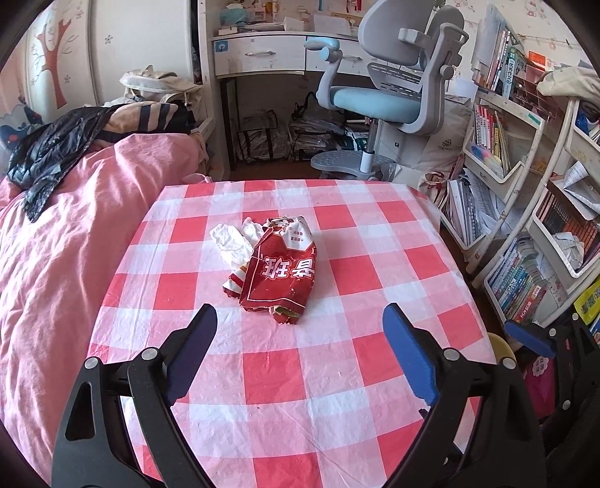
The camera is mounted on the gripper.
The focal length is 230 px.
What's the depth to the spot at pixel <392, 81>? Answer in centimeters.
~52.8 cm

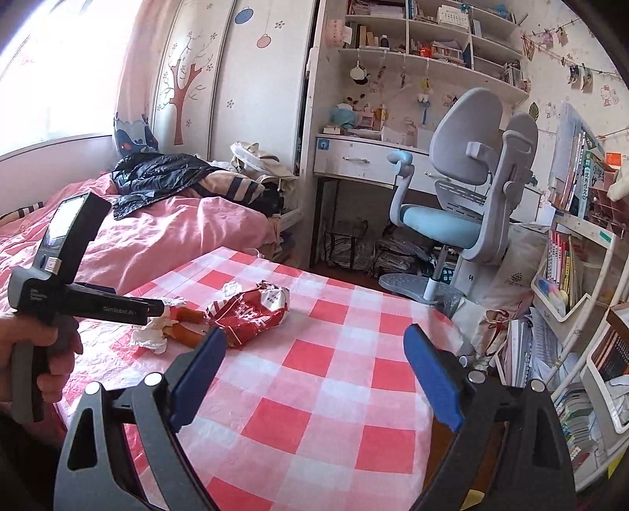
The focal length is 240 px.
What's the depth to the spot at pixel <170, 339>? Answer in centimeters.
~28.1 cm

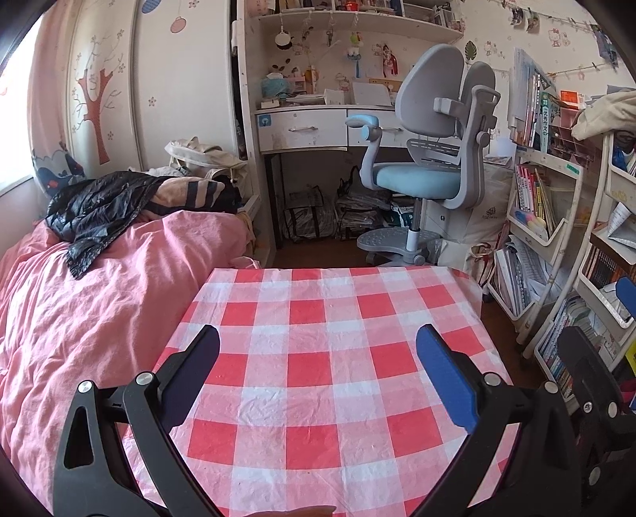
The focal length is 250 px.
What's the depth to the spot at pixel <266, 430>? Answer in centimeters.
~22.0 cm

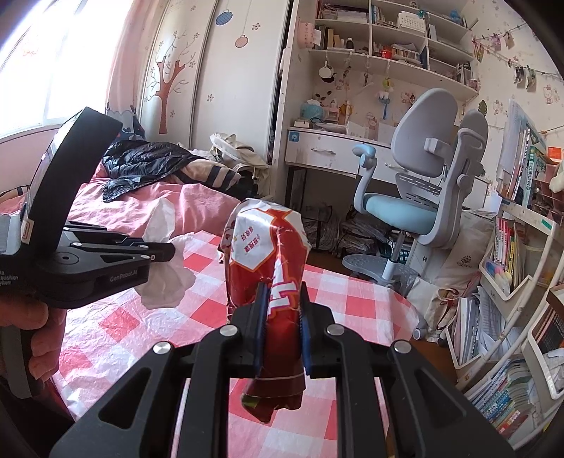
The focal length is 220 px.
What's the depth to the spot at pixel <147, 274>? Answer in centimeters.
~13.0 cm

